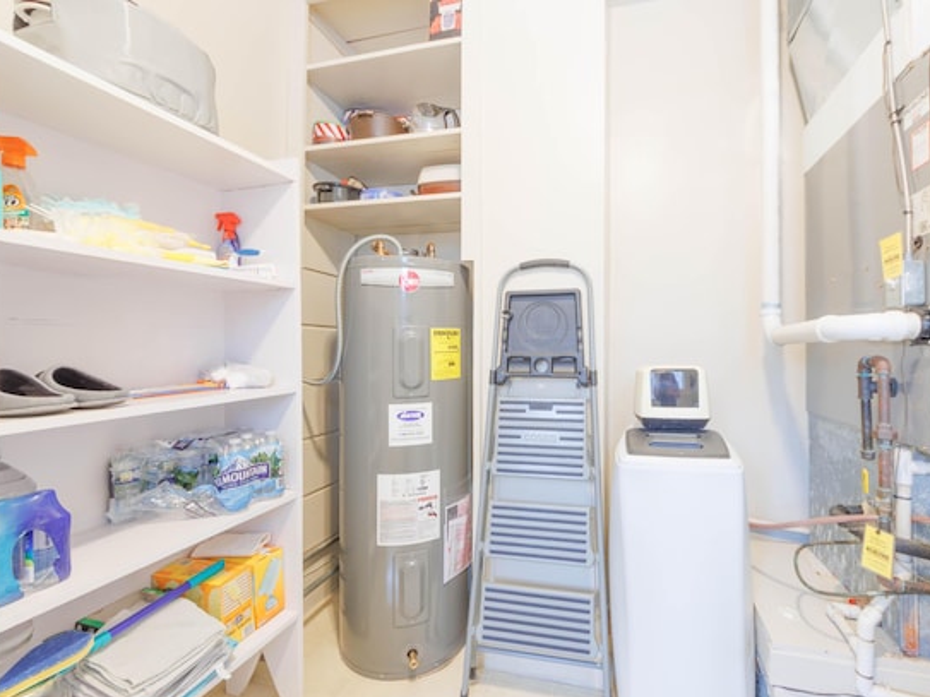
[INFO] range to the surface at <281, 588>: 46.2 inches
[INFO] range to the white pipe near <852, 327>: 38.2 inches
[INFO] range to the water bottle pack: 42.8 inches
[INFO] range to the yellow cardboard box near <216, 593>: 40.4 inches
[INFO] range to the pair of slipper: 31.5 inches
